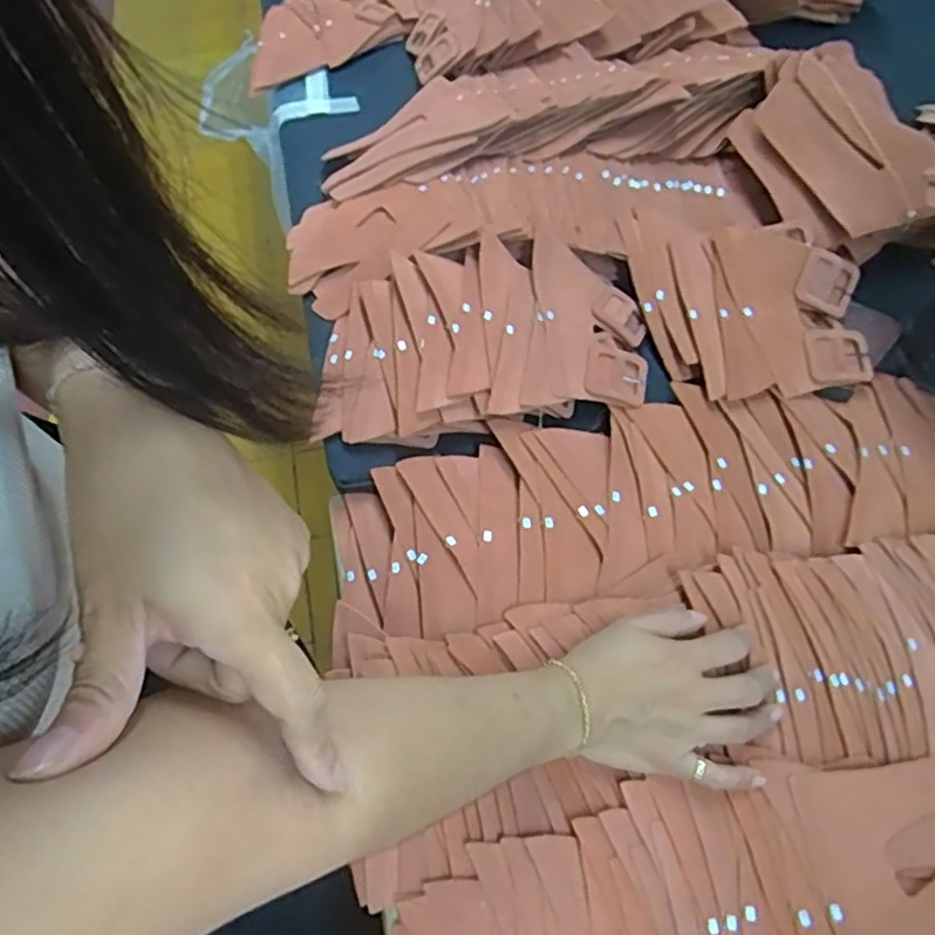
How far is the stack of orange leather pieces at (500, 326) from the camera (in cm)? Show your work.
Edges: (323, 366), (637, 307)
Real span: about 27.0 cm
Span in pixels = sqrt((637 - 323)^2 + (366 - 307)^2) = 319 px
Focal length: about 700 px
Distance = focal length * real span / span in pixels = 700 * 27.0 / 319 = 59.2 cm
